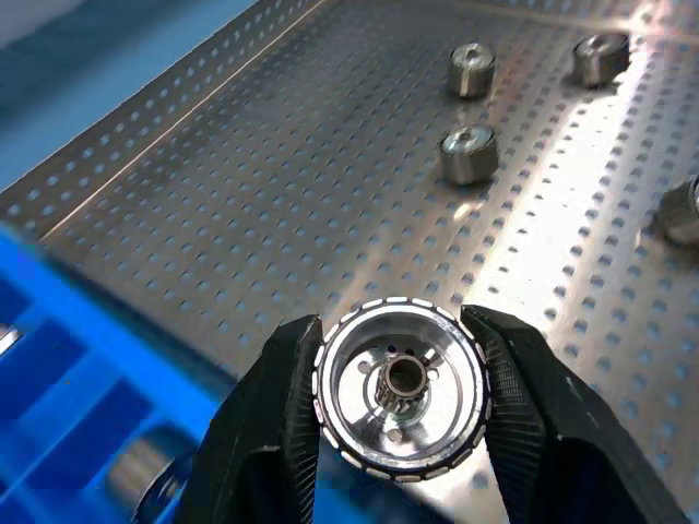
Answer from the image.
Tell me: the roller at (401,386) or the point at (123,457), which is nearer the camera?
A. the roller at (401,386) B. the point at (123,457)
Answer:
A. the roller at (401,386)
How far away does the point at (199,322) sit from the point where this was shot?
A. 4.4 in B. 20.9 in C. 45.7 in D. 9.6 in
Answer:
D. 9.6 in
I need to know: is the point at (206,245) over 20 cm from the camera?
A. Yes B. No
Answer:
A. Yes
